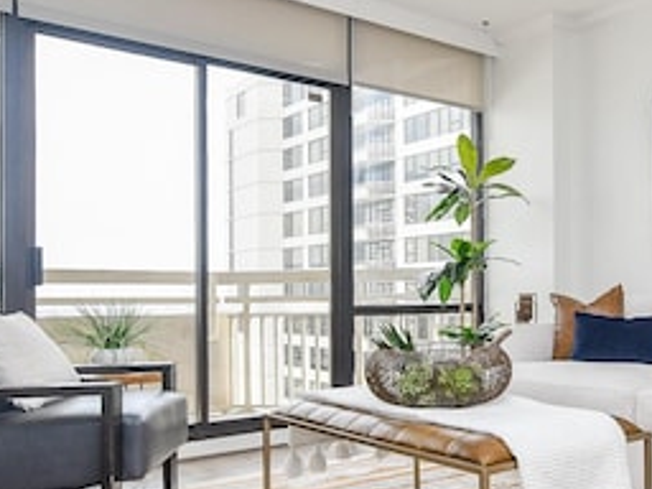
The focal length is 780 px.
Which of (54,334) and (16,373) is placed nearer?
(16,373)

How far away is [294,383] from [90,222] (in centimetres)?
151

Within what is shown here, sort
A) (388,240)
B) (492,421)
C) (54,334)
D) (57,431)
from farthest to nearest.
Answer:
(388,240), (54,334), (57,431), (492,421)

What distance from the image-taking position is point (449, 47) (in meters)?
5.23

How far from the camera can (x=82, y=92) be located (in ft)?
14.1

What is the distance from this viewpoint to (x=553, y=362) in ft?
12.7

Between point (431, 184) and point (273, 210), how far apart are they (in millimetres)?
985

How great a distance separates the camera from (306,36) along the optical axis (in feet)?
15.4

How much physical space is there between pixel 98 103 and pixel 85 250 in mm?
747

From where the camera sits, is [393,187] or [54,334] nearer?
[54,334]

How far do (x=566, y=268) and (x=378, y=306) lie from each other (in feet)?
4.02

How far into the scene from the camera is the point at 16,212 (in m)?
3.93

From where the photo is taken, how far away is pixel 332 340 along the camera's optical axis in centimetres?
476

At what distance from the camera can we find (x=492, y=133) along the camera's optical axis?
5349 mm

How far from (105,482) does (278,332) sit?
89.1 inches

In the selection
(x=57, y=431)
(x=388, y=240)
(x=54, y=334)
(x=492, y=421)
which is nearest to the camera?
(x=492, y=421)

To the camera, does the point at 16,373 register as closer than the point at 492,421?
No

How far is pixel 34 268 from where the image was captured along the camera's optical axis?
12.9 feet

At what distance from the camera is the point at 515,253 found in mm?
5081

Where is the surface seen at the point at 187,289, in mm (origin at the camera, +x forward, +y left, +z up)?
(4549, 708, -250)

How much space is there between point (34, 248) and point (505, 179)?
2822mm

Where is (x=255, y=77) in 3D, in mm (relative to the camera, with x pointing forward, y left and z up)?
(4738, 356, 948)

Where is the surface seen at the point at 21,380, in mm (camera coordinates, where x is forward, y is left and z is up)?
(2959, 990, -470)
